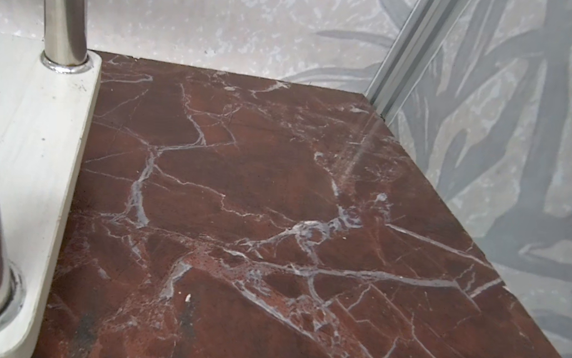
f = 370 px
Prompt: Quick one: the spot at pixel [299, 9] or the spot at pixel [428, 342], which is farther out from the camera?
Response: the spot at pixel [299, 9]

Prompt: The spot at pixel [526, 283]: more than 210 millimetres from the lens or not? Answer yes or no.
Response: yes

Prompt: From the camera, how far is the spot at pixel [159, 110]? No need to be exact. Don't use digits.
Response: three hundred twenty-nine millimetres

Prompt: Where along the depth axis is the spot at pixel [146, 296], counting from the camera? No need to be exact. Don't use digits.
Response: one hundred ninety-three millimetres

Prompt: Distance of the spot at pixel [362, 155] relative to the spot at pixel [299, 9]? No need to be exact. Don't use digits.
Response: one hundred seventy-six millimetres

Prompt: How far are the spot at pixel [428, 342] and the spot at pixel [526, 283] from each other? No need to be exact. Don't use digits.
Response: one hundred seventy millimetres

